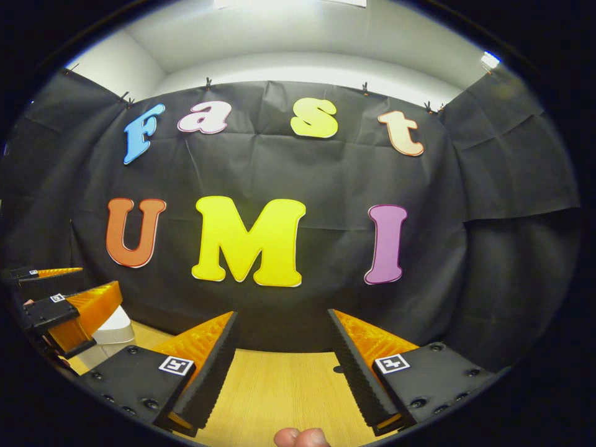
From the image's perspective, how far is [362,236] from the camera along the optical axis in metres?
0.61

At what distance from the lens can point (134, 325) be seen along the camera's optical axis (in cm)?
50.7

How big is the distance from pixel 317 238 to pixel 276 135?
0.46 meters

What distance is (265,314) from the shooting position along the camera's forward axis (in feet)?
1.86

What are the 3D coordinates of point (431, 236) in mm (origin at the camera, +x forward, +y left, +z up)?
(644, -521, -53)

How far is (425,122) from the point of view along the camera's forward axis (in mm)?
787

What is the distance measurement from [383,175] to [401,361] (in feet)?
2.40

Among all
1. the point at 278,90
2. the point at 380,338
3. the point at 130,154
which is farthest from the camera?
the point at 278,90

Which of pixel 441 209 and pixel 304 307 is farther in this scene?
pixel 441 209

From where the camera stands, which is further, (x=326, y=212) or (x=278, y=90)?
(x=278, y=90)

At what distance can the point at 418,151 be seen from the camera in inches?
28.73

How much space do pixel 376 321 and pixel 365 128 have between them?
0.88 m

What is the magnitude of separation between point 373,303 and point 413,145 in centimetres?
77.8

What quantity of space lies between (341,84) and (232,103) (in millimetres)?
608

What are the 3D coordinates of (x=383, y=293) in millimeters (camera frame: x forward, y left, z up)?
(602, -300, -272)

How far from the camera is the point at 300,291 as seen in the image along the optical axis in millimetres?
575

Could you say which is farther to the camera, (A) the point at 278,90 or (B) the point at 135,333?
(A) the point at 278,90

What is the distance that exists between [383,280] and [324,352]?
1.278 feet

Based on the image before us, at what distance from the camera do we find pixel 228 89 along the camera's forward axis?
0.69 metres

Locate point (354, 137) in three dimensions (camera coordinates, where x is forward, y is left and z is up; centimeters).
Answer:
(72.2, -23.5, 40.0)

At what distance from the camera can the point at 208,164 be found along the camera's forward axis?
24.44 inches

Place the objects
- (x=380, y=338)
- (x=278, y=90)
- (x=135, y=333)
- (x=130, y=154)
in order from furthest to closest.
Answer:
(x=278, y=90) → (x=130, y=154) → (x=135, y=333) → (x=380, y=338)

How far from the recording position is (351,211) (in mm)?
631
